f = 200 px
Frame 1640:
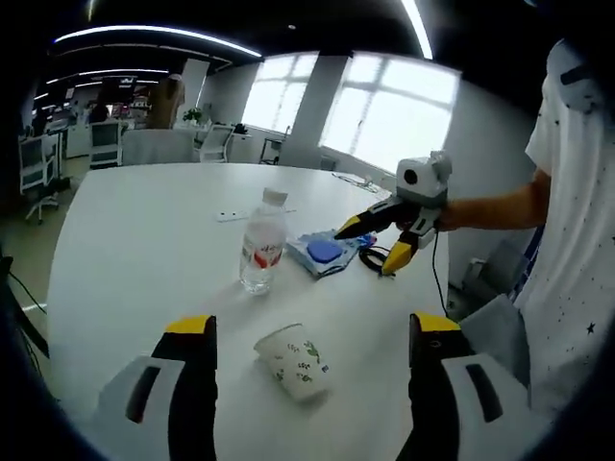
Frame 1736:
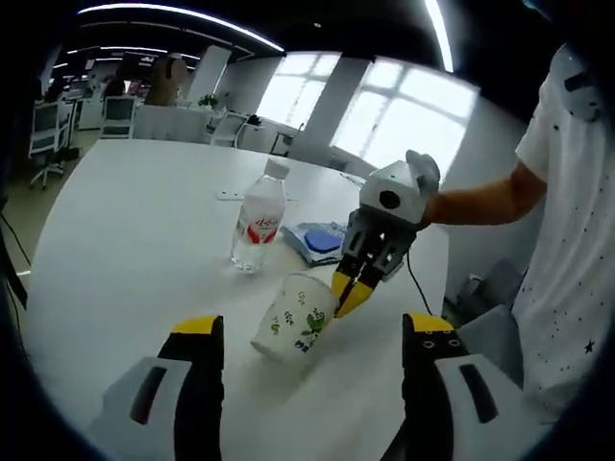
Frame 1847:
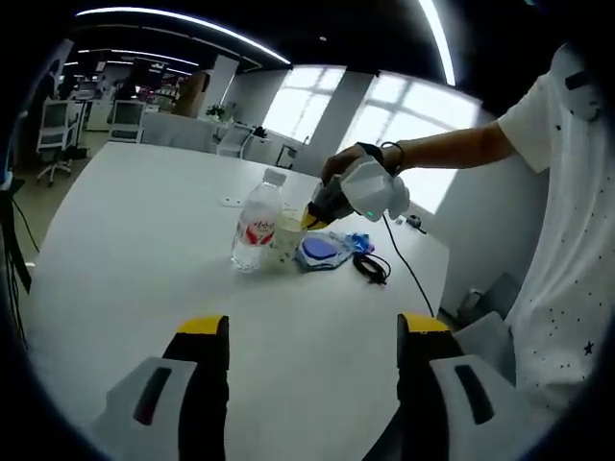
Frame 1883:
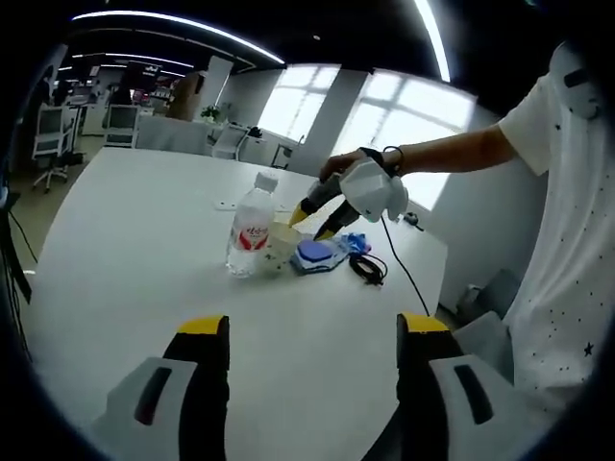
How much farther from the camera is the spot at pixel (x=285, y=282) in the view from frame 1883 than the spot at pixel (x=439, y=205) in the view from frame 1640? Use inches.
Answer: 4.2 inches
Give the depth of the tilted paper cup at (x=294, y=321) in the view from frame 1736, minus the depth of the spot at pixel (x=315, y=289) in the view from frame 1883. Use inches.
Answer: -8.5 inches
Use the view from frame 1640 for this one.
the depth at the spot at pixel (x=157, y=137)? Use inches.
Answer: around 29.2 inches
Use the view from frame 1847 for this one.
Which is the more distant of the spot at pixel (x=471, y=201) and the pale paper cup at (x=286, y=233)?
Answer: the spot at pixel (x=471, y=201)
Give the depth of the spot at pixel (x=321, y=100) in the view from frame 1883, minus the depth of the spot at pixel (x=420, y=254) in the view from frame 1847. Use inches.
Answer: 88.0 inches
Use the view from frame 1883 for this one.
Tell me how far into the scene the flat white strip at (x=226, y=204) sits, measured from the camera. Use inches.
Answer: around 21.4 inches
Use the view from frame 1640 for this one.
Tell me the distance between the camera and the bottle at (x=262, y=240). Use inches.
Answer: around 10.5 inches
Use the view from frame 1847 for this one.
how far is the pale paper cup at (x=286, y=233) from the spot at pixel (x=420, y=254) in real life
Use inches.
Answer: around 34.5 inches
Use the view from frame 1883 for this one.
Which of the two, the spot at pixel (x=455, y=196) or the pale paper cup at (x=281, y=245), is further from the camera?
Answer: the spot at pixel (x=455, y=196)
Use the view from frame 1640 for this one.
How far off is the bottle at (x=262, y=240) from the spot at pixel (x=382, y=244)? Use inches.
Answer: around 20.3 inches
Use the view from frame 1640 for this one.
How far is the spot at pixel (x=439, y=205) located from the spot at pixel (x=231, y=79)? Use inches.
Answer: around 238.7 inches
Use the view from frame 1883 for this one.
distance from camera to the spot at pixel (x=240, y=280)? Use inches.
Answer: around 12.5 inches
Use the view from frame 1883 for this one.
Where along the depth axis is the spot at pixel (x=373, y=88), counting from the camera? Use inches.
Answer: around 100.8 inches
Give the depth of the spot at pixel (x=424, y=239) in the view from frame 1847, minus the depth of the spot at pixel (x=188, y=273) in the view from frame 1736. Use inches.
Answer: 45.4 inches
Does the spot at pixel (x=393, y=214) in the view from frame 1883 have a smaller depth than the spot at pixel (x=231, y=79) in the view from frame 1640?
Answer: yes
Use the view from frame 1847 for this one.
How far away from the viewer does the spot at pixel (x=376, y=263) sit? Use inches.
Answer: around 22.5 inches
